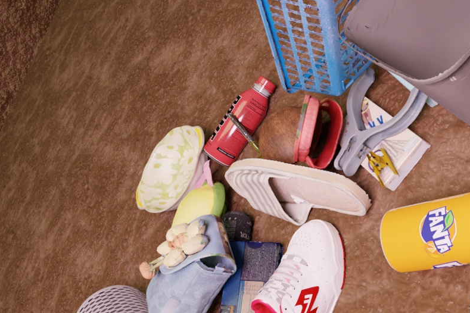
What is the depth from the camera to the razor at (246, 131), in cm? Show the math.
Edge pixels: (228, 113), (261, 154)
Physical size across the view ≈ 9.4 cm
Size in pixels = √((261 - 228)² + (154 - 113)²) = 53 px
Focal length ≈ 550 px
Depth = focal length · physical size / size in pixels = 550 · 9.4 / 53 = 97.5 cm
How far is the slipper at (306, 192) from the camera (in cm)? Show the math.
Edge pixels: (224, 175), (370, 205)
Physical size across the view ≈ 22.5 cm
Size in pixels = √((370 - 224)² + (205 - 175)²) = 149 px
Depth = focal length · physical size / size in pixels = 550 · 22.5 / 149 = 83.1 cm
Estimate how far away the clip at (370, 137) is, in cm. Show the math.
Edge pixels: (335, 168), (416, 88)
Physical size across the view ≈ 15.8 cm
Size in pixels = √((416 - 335)² + (168 - 88)²) = 114 px
Depth = focal length · physical size / size in pixels = 550 · 15.8 / 114 = 76.2 cm
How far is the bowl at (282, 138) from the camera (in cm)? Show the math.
Edge pixels: (287, 106), (287, 163)
Physical size across the view ≈ 9.6 cm
Size in pixels = 163 - 106 = 57 px
Depth = focal length · physical size / size in pixels = 550 · 9.6 / 57 = 92.6 cm
